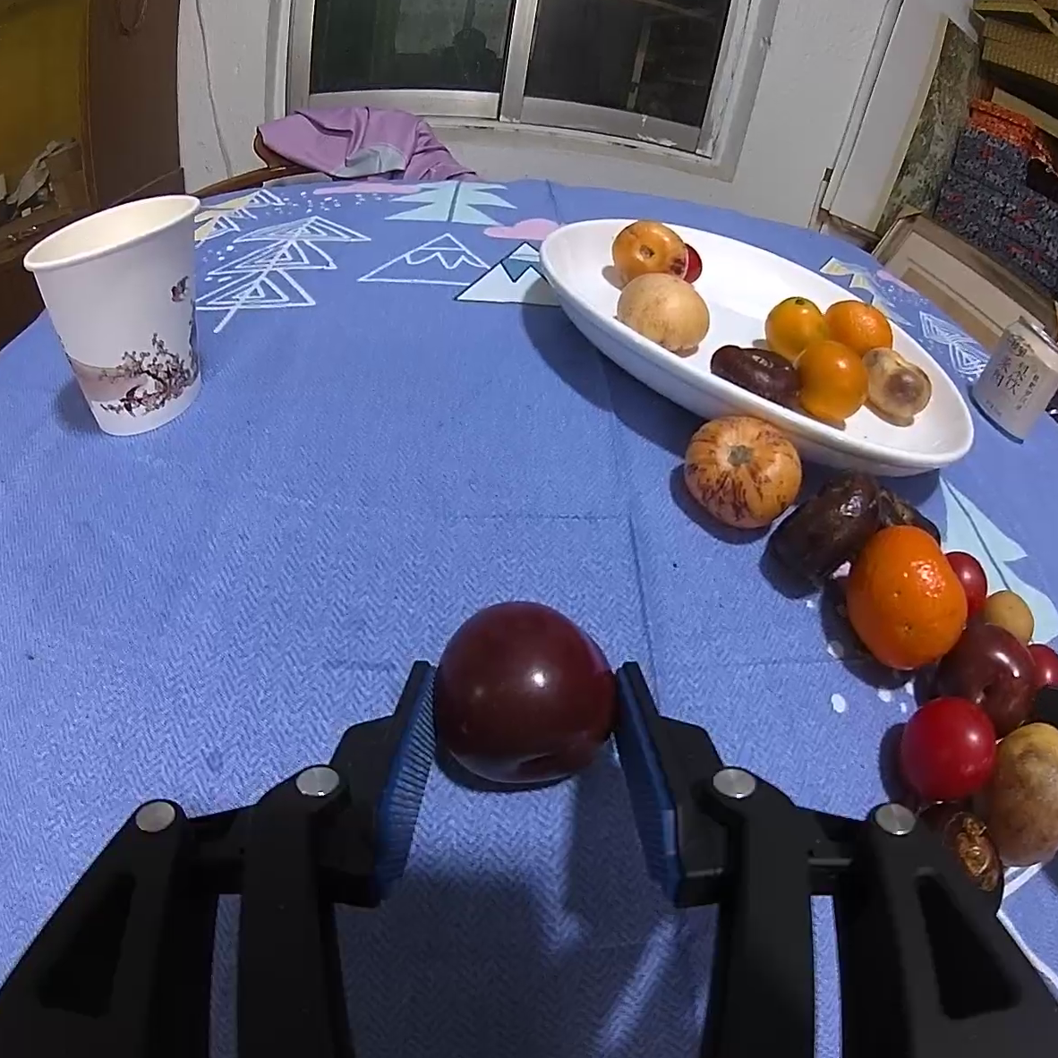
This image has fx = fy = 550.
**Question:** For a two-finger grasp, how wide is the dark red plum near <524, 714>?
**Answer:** 3.7 centimeters.

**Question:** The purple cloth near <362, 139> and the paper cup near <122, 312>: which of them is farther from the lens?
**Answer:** The purple cloth.

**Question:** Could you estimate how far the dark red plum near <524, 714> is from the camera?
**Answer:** 10.0 centimeters.

